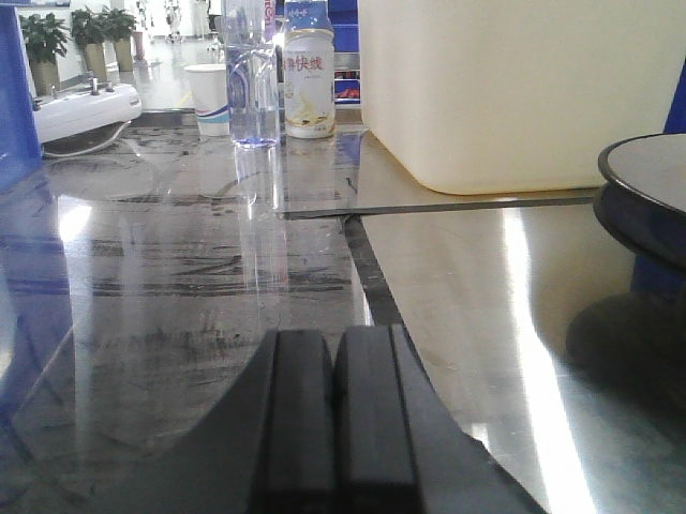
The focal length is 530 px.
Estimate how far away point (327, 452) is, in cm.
7.6
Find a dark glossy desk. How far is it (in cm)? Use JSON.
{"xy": [173, 322], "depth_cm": 29.5}
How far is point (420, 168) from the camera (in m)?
0.483
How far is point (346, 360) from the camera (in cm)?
9.3
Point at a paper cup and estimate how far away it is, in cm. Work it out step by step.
Position in the image: (206, 99)
Endpoints: (204, 65), (210, 136)
Size in pixels = sqrt((210 - 204)^2 + (136 - 65)^2) = 71 px
True size: about 9.0 cm
Distance = focal length * true size / size in pixels = 530 * 9.0 / 71 = 67.2 cm
